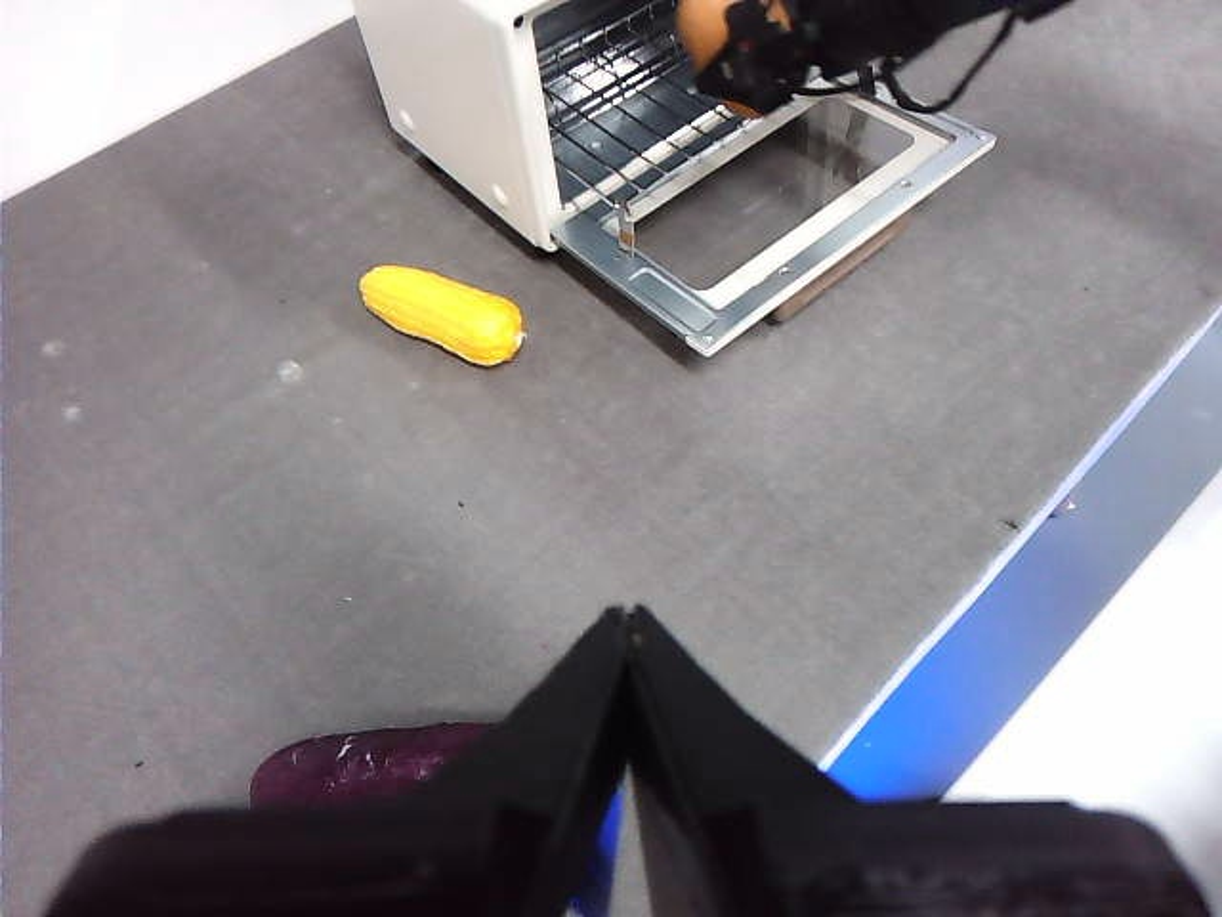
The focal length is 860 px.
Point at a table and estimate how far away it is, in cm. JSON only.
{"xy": [287, 514], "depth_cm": 54.0}
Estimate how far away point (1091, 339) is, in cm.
57.4
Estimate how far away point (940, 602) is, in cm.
48.1
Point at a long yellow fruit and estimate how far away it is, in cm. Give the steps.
Pixel: (440, 316)
Edges: (430, 344), (452, 279)
Apparent size = √((452 - 430)² + (344 - 279)²) = 69 px
Physical size ≈ 4.6 cm
Distance from the camera = focal length × physical size / apparent size = 860 × 4.6 / 69 = 57.3 cm
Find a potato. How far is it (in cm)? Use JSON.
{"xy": [711, 29], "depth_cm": 49.5}
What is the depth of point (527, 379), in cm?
58.7
